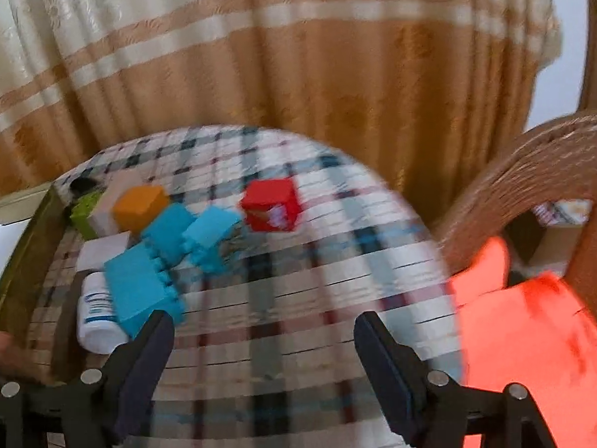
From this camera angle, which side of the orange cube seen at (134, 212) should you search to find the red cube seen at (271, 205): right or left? right
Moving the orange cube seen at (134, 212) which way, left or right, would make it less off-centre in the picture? right
